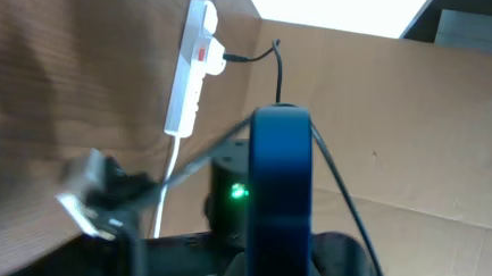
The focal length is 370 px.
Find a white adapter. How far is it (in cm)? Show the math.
Location: (200, 59)
Opposite edges: (186, 136), (213, 5)
Span in the image = √((213 − 186)² + (136 − 5)²) = 134 px
Physical span ≈ 20.3 cm
Depth = focal length × physical span ÷ span in the image = 370 × 20.3 ÷ 134 = 56.1 cm
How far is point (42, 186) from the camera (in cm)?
32.6
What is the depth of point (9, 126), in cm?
27.8
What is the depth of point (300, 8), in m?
0.842
